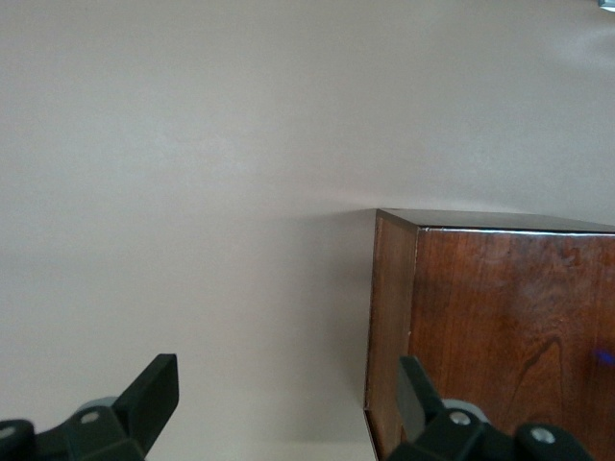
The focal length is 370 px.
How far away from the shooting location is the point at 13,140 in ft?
1.850

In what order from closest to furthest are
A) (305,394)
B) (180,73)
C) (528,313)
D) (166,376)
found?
(166,376) < (528,313) < (180,73) < (305,394)

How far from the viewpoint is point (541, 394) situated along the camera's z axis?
16.00 inches

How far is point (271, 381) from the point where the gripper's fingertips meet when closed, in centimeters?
50.1

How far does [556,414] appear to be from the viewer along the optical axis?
41.0 centimetres

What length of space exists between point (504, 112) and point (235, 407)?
0.648 m

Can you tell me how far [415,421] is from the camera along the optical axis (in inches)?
4.84

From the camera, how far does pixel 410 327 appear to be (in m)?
0.394

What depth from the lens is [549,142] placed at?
582mm

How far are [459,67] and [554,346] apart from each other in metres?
0.412

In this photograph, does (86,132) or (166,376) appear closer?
(166,376)

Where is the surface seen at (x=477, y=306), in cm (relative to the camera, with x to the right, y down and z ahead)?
(17.6, 7.6, 39.1)

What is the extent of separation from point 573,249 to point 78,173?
67.0 cm

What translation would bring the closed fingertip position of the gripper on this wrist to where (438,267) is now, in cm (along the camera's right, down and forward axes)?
(14.3, -2.8, 22.0)

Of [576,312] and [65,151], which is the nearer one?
[576,312]

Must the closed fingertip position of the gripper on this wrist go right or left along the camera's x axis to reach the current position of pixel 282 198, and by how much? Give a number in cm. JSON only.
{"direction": "left", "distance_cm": 3.3}

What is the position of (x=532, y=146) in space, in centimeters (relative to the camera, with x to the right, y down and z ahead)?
(35.0, -13.9, 58.2)

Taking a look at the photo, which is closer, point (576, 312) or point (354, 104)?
point (576, 312)

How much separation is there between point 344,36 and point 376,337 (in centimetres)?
45.5

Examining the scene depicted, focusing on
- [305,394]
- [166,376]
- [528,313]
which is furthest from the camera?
[305,394]

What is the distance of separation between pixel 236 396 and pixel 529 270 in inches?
19.27

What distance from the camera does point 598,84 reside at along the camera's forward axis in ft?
1.875

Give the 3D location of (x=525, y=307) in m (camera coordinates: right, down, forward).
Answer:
(0.228, 0.078, 0.392)

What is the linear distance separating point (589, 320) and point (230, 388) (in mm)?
520

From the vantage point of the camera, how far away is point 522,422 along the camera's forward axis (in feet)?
1.347

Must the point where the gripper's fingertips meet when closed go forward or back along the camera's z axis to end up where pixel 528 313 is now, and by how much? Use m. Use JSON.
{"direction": "forward", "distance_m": 0.229}

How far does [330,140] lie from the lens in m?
0.574
